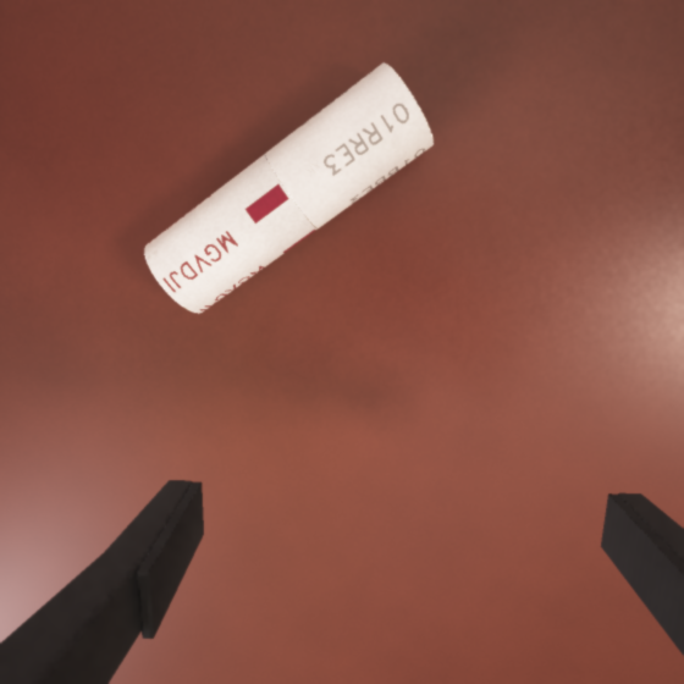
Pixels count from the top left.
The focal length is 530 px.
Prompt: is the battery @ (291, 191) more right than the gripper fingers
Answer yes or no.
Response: no

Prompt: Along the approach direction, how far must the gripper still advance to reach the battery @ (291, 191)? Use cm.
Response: 3.2 centimetres

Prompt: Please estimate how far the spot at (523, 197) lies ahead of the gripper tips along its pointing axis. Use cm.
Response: 5.1 centimetres

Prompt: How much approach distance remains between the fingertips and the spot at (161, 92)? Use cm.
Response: 5.4 centimetres

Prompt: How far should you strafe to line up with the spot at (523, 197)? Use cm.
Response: right 3.4 centimetres

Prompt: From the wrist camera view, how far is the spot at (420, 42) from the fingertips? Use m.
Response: 0.108 metres

